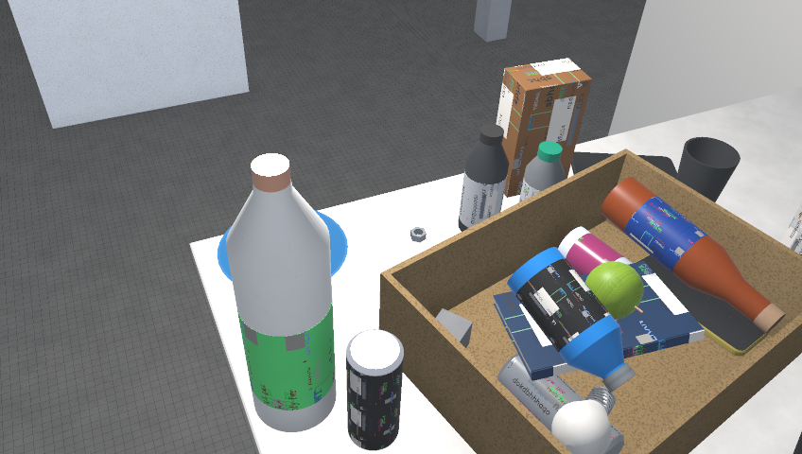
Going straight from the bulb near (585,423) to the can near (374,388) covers 19.3 centimeters.
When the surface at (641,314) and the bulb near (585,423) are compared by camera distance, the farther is the surface at (641,314).
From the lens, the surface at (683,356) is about 80.6 centimeters away.
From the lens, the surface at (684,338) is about 71.0 centimeters away.
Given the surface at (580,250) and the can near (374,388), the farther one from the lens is the surface at (580,250).
